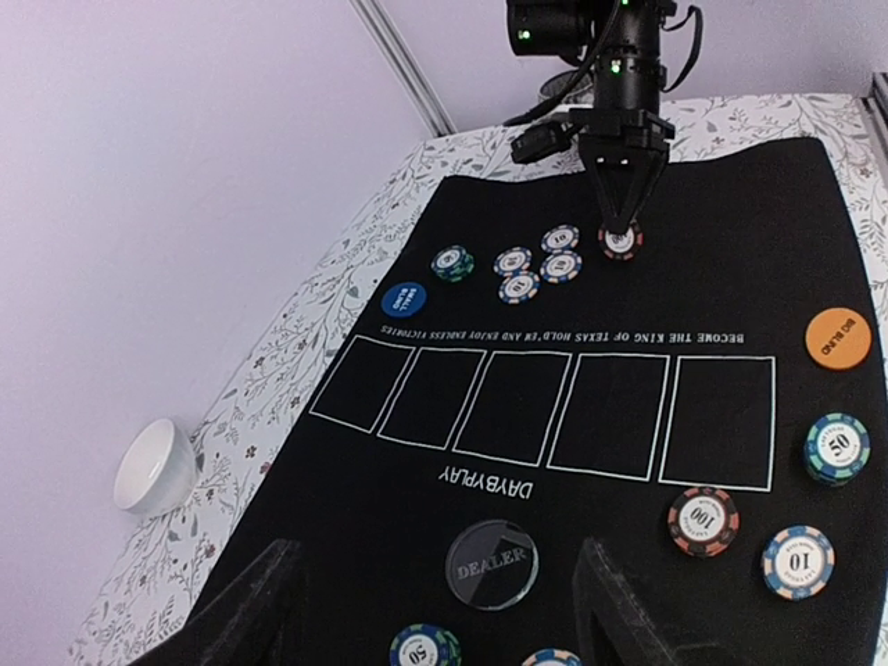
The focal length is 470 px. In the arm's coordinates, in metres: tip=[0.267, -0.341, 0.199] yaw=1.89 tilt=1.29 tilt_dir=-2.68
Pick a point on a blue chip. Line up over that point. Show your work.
Blue chip: at (405, 299)
Going straight down, the gripper lands at: (593, 644)
Gap right in the picture ≈ -0.129 m
Gap up in the picture ≈ 0.342 m
Picture right, in the arm's axes = (cos(yaw), sin(yaw)) = (cos(1.89), sin(1.89)) = (-0.314, 0.949)
Picture up, in the arm's axes = (-sin(yaw), cos(yaw)) = (-0.949, -0.314)
Move = gap right · picture right + gap up · picture up = -0.129 · (-0.314, 0.949) + 0.342 · (-0.949, -0.314) = (-0.284, -0.230) m
Target = tip + move = (0.267, -0.341) + (-0.284, -0.230) = (-0.017, -0.571) m
Distance to move = √((-0.284)² + (-0.230)²) = 0.365 m
Lined up before the move (within 0.02 m)? 0.365 ≥ 0.02, so no
